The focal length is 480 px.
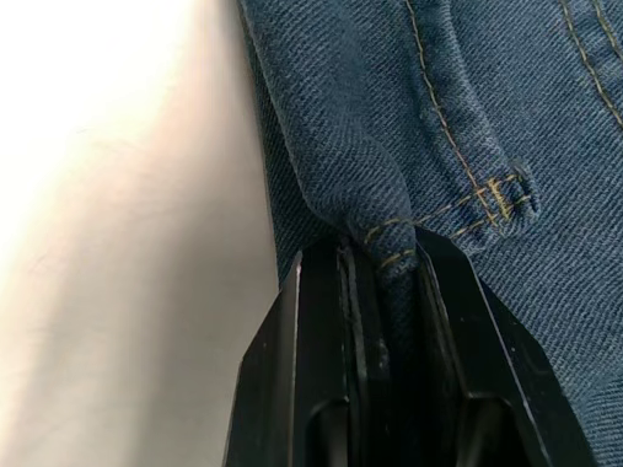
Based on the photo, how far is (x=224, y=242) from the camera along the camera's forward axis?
10.0cm

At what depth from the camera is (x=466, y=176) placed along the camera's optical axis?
0.301 feet

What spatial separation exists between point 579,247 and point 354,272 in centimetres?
4.8

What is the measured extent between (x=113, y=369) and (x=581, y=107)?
109 millimetres

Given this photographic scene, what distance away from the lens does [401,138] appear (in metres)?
0.095

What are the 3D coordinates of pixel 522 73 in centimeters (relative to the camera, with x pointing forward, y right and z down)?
(10.0, 4.6, -3.5)

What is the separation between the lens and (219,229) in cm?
10.1

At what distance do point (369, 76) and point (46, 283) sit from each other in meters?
0.075

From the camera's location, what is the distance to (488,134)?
9.4 centimetres

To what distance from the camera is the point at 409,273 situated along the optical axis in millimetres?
74

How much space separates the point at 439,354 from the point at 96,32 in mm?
94

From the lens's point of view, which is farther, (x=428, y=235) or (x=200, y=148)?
(x=200, y=148)

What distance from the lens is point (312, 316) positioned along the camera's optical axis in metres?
0.065

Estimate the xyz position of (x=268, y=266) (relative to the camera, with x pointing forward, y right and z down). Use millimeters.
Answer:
(100, -9, 7)

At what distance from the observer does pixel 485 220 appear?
0.091 meters

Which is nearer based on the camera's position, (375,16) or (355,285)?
(355,285)

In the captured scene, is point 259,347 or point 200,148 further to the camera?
point 200,148

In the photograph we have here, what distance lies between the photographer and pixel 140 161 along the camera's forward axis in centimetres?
10.1

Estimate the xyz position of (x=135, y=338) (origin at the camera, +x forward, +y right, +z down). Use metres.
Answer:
(0.096, -0.034, 0.020)

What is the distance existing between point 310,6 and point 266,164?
3.1 centimetres
